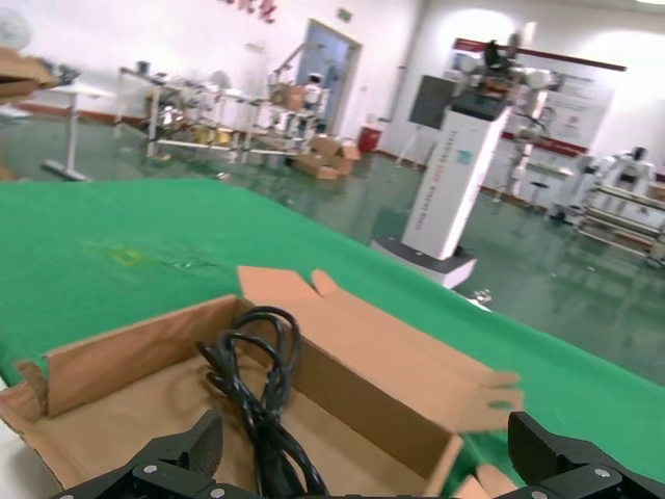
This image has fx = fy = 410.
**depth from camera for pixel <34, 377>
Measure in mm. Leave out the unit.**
268

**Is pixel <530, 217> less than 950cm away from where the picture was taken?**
yep

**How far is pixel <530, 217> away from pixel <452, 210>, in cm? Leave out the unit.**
398.7

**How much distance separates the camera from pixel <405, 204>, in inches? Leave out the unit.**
189.0

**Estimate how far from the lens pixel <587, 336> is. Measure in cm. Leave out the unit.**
269.8

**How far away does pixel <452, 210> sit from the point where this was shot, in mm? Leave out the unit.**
2342

